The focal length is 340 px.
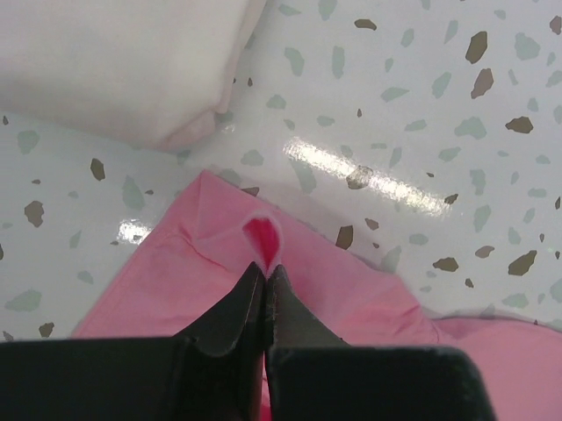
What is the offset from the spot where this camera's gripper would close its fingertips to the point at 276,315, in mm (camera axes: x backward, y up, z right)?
(60, -2, 5)

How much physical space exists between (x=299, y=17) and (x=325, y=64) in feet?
0.10

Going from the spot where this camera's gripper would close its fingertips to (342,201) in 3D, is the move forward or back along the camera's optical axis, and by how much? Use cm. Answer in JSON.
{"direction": "forward", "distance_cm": 8.2}

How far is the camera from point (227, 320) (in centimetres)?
8.5

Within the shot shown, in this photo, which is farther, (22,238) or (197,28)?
(22,238)

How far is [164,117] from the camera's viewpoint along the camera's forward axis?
0.16 meters

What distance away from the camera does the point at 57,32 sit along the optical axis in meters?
0.15

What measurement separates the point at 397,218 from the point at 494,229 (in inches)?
2.87

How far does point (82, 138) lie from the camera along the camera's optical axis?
0.21 m

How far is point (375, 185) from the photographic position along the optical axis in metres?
0.23

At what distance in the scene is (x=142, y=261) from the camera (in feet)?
0.74

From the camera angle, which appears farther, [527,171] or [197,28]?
[527,171]

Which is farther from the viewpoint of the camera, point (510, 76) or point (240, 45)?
point (510, 76)

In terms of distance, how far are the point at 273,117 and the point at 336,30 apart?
66 mm

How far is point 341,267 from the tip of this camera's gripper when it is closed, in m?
0.09

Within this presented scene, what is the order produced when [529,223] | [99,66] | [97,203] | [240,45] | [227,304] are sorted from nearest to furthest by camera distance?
[227,304] → [99,66] → [240,45] → [97,203] → [529,223]

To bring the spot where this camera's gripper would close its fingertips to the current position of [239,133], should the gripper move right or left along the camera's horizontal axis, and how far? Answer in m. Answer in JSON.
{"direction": "left", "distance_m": 0.022}

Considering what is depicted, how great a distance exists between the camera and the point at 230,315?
0.09 meters

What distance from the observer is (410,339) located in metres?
0.25

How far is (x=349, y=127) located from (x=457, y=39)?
89 millimetres

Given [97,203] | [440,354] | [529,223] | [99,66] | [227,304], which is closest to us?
[440,354]

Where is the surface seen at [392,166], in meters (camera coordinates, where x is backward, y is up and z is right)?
(-0.229, 0.032, 0.071)

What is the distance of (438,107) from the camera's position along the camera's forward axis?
22.4 cm

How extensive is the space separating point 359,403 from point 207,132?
0.19 m

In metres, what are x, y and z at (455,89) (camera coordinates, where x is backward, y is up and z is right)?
(-0.222, 0.081, 0.110)

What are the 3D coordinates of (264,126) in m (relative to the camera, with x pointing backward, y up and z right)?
(-0.218, 0.055, -0.014)

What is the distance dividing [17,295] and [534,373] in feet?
1.26
